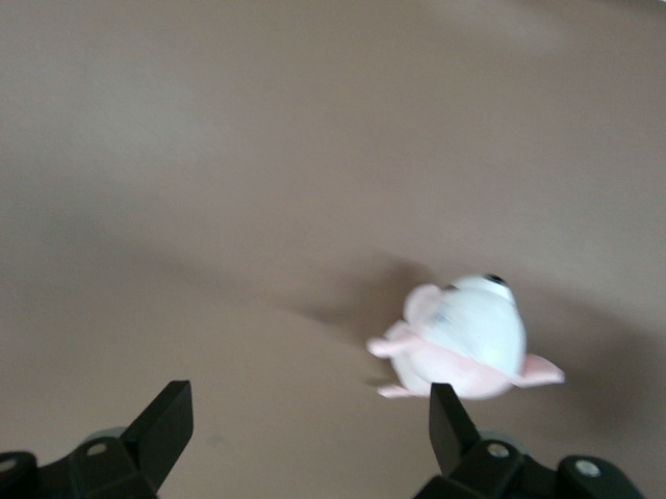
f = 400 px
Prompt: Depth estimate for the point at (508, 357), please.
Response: roughly 0.330 meters

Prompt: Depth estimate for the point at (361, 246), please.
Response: roughly 0.478 meters

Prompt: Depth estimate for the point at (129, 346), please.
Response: roughly 0.486 meters

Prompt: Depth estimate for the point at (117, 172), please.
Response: roughly 0.468 meters

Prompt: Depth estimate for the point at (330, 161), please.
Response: roughly 0.469 meters

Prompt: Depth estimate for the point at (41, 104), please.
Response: roughly 0.461 meters

